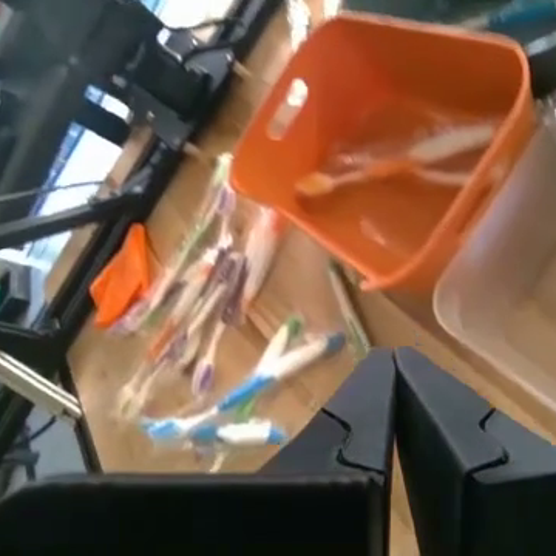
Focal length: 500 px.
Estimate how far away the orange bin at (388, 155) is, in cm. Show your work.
Real span ≈ 17.1 cm
Edge pixels: (316, 238), (455, 31)
Apparent span = √((455 − 316)² + (238 − 31)²) = 249 px
Depth = focal length × real span / apparent span = 500 × 17.1 / 249 = 34.3 cm
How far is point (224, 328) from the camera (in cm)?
43.8
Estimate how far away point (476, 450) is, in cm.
6.2
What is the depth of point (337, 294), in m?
0.372
